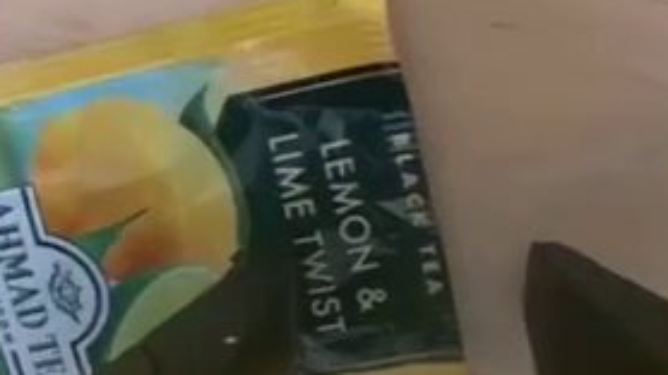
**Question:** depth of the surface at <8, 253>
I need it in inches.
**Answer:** 4.3 inches

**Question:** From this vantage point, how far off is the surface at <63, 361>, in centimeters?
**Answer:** 11.1 centimeters

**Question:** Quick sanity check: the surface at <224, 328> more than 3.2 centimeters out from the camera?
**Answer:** Yes

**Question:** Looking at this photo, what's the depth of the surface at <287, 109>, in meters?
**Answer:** 0.099 meters

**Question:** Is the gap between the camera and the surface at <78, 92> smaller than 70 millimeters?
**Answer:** No

